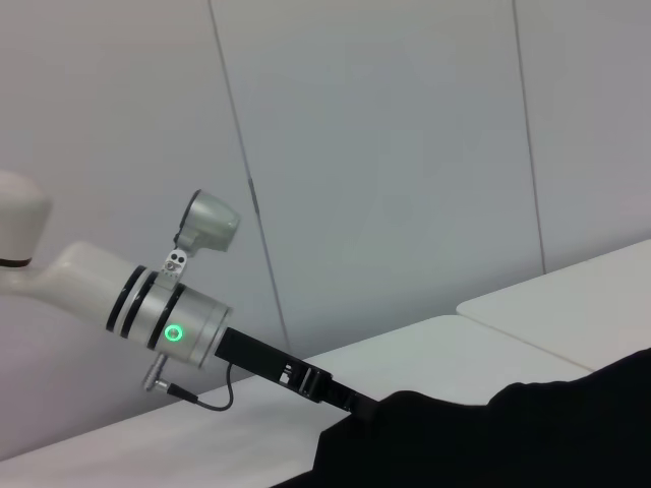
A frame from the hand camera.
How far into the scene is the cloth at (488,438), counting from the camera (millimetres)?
496 mm
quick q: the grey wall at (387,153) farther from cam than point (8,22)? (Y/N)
Y
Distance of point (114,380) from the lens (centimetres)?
73.3 cm
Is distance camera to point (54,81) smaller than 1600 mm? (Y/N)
Y
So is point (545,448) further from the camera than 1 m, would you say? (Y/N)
N
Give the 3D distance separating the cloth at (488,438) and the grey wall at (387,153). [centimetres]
42.0 cm
